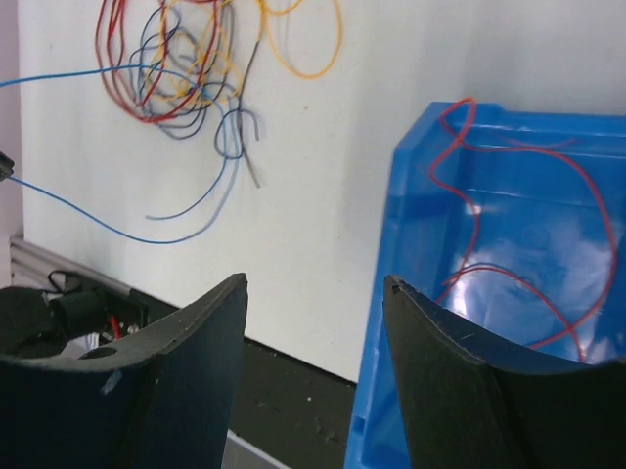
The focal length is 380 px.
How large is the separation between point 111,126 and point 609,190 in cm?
55.2

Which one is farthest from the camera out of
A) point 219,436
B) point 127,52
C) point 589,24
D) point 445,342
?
point 127,52

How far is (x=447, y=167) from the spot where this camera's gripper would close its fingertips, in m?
0.158

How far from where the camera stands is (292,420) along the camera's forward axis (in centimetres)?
40.1

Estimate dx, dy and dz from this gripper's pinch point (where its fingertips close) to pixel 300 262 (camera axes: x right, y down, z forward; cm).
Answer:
(-1.5, 0.8, 22.8)

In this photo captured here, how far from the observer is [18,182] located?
0.681 meters

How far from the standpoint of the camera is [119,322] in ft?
1.772

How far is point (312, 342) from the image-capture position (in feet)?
1.251

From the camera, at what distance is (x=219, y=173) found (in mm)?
421

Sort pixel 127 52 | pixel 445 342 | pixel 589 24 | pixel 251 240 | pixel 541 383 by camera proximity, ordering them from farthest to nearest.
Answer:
pixel 127 52 > pixel 251 240 > pixel 589 24 > pixel 445 342 > pixel 541 383

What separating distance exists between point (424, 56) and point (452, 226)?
13.5cm

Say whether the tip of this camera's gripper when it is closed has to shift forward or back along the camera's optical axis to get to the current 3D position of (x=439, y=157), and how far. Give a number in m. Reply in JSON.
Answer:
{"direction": "forward", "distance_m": 0.093}

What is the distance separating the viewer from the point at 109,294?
1.783 feet

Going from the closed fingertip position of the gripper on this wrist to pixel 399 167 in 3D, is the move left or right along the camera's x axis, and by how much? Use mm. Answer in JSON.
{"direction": "right", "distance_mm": 45}

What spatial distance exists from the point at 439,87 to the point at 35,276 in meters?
0.731

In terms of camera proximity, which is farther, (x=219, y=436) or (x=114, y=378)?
(x=219, y=436)

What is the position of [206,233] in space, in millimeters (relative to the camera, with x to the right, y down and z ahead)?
(-127, -5, 441)

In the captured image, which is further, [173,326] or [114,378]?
[173,326]

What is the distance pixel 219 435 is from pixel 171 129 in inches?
16.44

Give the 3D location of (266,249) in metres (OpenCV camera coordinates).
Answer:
(-0.053, 0.013, 0.398)

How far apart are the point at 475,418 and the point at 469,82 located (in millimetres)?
278

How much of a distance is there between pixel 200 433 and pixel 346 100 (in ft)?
0.988

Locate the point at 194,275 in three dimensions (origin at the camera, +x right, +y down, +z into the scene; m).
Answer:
(-0.148, 0.046, 0.460)

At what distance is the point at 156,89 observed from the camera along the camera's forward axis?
45.8cm

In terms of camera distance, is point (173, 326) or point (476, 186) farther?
point (476, 186)

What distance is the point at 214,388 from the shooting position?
0.101 metres

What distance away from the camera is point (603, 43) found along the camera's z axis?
241 millimetres
